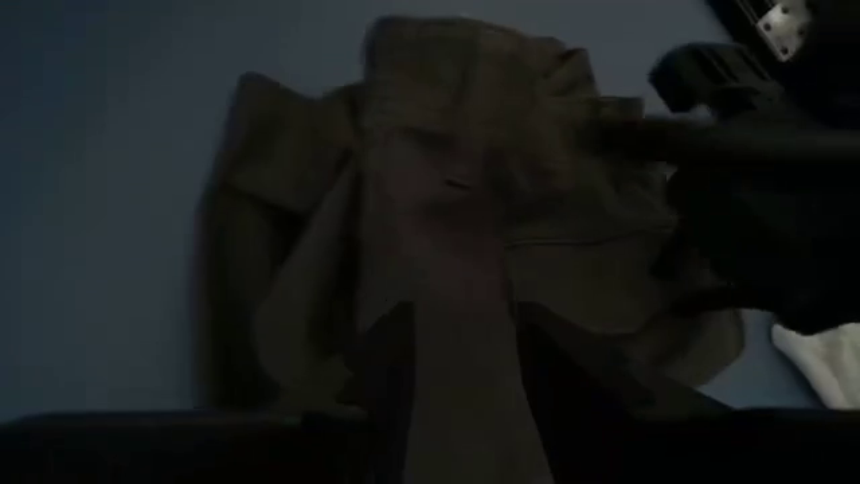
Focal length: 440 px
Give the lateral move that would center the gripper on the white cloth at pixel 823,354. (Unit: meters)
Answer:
0.308 meters to the right
